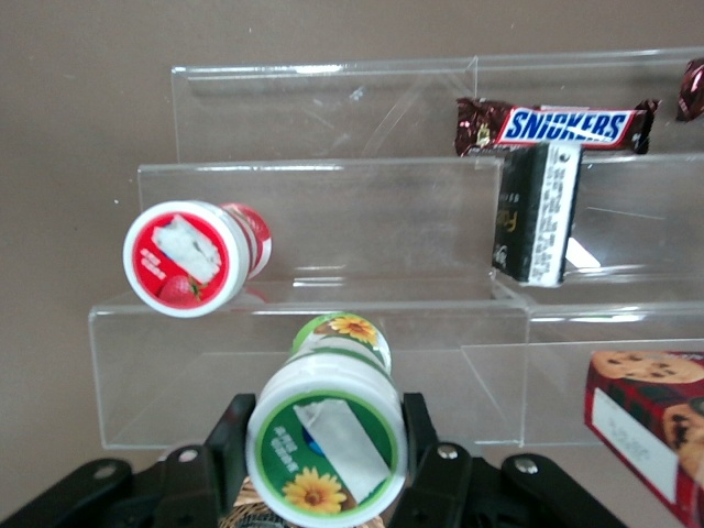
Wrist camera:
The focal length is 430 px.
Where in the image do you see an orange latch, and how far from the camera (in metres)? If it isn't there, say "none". none
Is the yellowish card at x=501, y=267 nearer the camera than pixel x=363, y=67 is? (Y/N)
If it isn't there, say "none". none
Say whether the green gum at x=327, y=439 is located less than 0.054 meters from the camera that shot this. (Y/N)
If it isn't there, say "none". N
